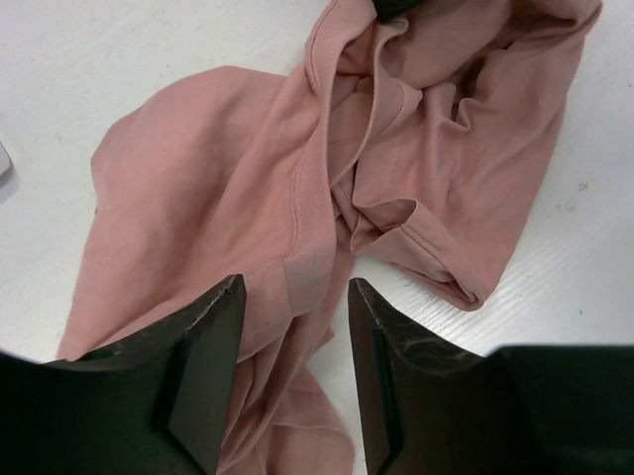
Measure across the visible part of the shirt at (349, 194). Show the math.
True size ≈ 20.1 cm
Edge pixels: (187, 77), (489, 295)
Size in pixels = √((489 - 187)² + (295 - 77)²) = 372 px
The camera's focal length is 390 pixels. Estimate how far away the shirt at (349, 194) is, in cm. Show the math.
Distance = focal length · true size / size in pixels = 390 · 20.1 / 372 = 21.1 cm
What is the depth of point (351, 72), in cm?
22.6
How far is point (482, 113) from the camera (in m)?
0.232
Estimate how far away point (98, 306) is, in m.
0.183
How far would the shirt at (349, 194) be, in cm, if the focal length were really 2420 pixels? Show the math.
Distance = focal length · true size / size in pixels = 2420 · 20.1 / 372 = 130.8 cm
